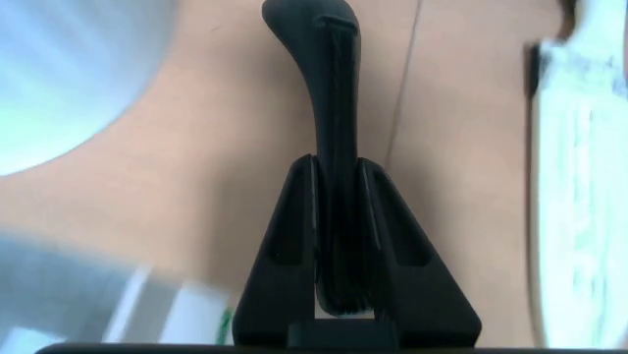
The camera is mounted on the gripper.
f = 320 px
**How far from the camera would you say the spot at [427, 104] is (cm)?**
18.9

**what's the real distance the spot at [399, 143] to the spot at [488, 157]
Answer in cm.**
5.0

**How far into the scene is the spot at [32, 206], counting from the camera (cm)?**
15.3

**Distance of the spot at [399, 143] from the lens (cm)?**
18.0

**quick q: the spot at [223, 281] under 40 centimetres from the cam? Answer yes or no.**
yes

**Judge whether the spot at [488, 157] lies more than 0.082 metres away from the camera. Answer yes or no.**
yes

